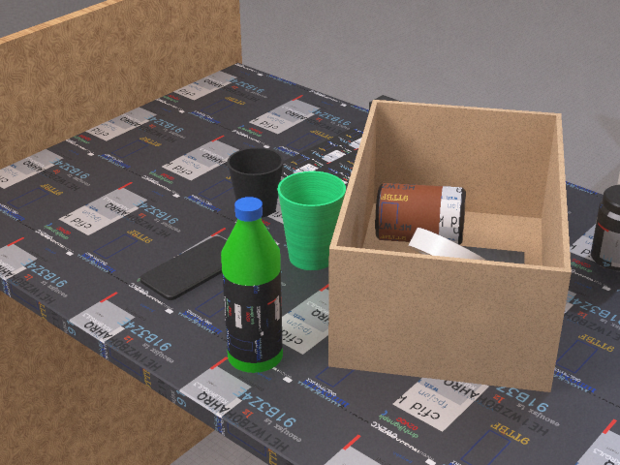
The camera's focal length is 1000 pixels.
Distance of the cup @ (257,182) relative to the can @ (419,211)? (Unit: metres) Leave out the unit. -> 0.28
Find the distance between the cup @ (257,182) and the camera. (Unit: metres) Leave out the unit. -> 1.43
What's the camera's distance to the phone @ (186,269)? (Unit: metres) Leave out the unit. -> 1.35
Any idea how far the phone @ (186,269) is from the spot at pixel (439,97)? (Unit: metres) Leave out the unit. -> 2.62
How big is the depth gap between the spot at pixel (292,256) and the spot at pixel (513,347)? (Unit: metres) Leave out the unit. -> 0.23
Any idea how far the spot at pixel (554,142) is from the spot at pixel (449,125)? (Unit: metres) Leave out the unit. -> 0.15
